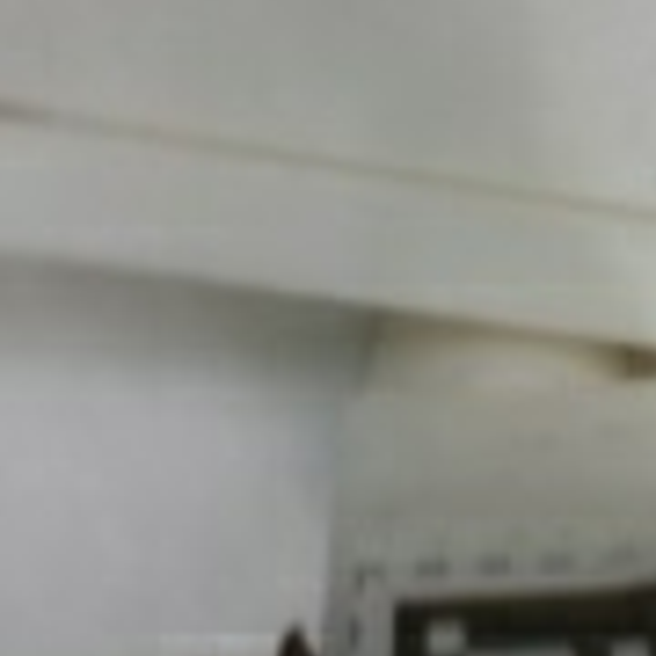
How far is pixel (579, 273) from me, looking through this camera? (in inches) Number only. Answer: 4.1
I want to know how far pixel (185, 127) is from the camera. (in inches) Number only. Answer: 4.1
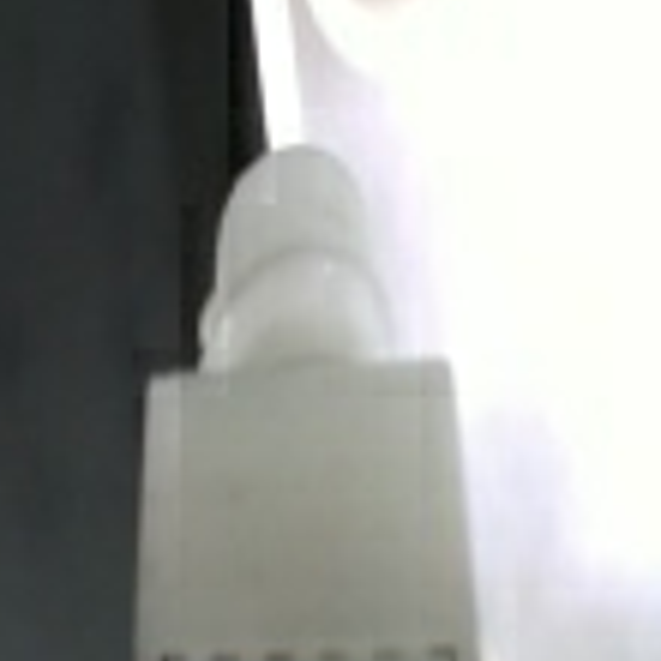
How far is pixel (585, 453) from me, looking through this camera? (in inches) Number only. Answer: 9.0
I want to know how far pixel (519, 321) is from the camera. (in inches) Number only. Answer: 8.7
